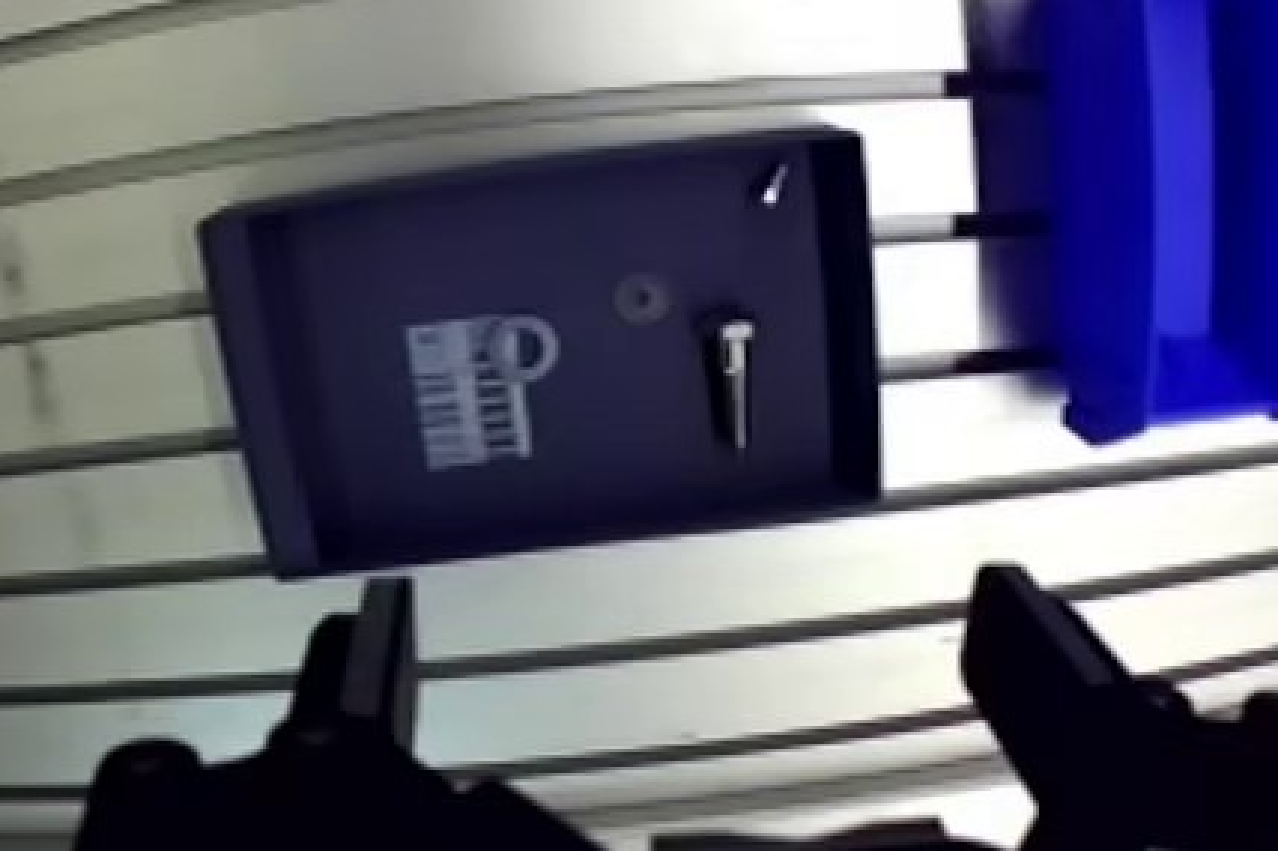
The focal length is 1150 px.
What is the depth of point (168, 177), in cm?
36.9
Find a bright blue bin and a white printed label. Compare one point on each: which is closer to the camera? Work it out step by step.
Bright blue bin: at (1216, 43), depth ≈ 33.8 cm
White printed label: at (479, 356), depth ≈ 38.3 cm
Comparison: 33.8 < 38.3
Closer: bright blue bin
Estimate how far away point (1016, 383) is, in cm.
38.9
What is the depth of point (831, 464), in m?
0.392
